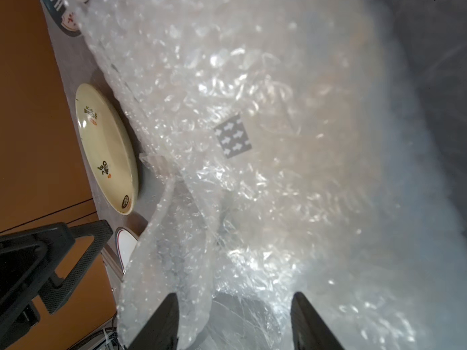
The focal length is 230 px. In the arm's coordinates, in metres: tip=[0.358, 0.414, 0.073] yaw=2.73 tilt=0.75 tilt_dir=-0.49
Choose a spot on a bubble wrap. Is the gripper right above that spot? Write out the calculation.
Bubble wrap: pixel (319, 211)
Going straight down, the gripper lands at: (302, 241)
Gap right in the picture ~ 0.007 m
Gap up in the picture ~ 0.022 m
Picture right, in the arm's axes = (cos(yaw), sin(yaw)) = (cos(2.73), sin(2.73)) = (-0.916, 0.400)
Picture up, in the arm's axes = (-sin(yaw), cos(yaw)) = (-0.400, -0.916)
Move = gap right * picture right + gap up * picture up = 0.007 * (-0.916, 0.400) + 0.022 * (-0.400, -0.916) = (-0.015, -0.017) m
Goal = tip + move = (0.358, 0.414) + (-0.015, -0.017) = (0.343, 0.397) m
Length of the move = sqrt((-0.015)**2 + (-0.017)**2) = 0.023 m
Lined up (within 0.02 m)? 0.023 >= 0.02, so no
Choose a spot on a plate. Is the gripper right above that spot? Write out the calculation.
Plate: pixel (101, 128)
Going straight down, the gripper lands at: (302, 241)
Gap right in the picture ~ -0.294 m
Gap up in the picture ~ 0.019 m
Picture right, in the arm's axes = (cos(yaw), sin(yaw)) = (cos(2.73), sin(2.73)) = (-0.916, 0.400)
Picture up, in the arm's axes = (-sin(yaw), cos(yaw)) = (-0.400, -0.916)
Move = gap right * picture right + gap up * picture up = -0.294 * (-0.916, 0.400) + 0.019 * (-0.400, -0.916) = (0.262, -0.135) m
Goal = tip + move = (0.358, 0.414) + (0.262, -0.135) = (0.620, 0.279) m
Length of the move = sqrt(0.262**2 + (-0.135)**2) = 0.295 m
Lined up (within 0.02 m)? 0.295 >= 0.02, so no
